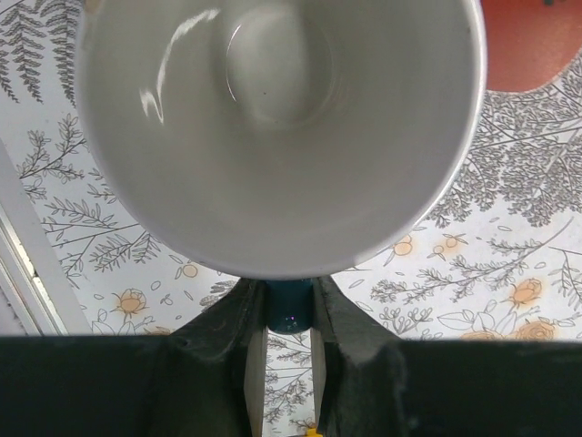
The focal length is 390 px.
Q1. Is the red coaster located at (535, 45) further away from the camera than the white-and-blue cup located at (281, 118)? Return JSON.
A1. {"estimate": true}

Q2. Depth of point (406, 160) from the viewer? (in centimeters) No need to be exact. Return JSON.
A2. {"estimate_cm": 10}

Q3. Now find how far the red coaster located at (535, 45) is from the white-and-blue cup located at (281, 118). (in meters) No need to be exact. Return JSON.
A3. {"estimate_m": 0.14}

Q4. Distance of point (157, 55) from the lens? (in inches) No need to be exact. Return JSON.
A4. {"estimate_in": 4}

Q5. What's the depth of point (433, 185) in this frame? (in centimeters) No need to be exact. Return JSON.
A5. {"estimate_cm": 9}

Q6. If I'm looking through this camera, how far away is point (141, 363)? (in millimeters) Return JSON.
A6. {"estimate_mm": 32}

